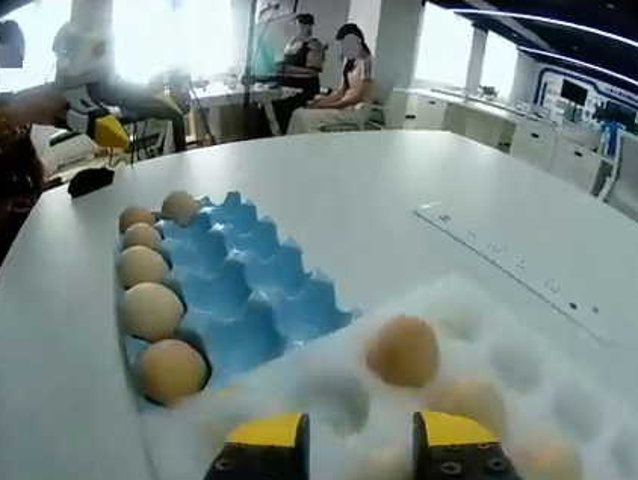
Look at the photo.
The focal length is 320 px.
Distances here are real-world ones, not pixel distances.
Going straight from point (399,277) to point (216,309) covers 0.163m.
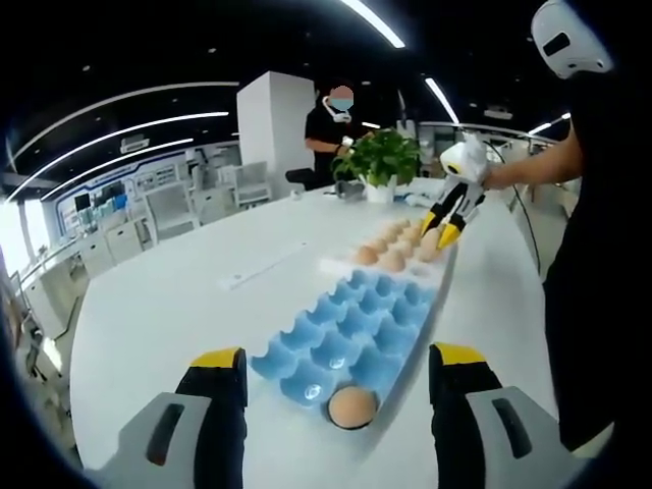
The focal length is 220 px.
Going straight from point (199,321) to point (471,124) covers 6.473m.
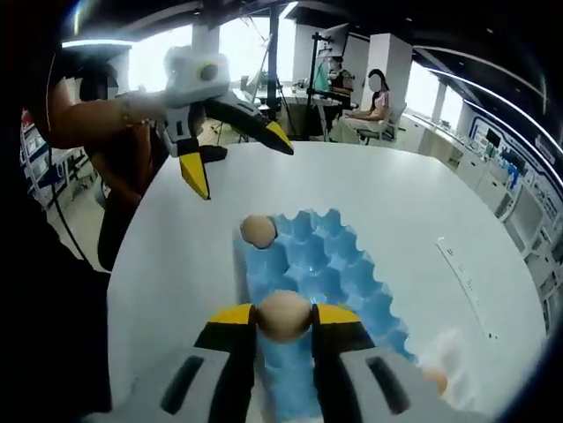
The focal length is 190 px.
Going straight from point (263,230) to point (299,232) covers 0.052m.
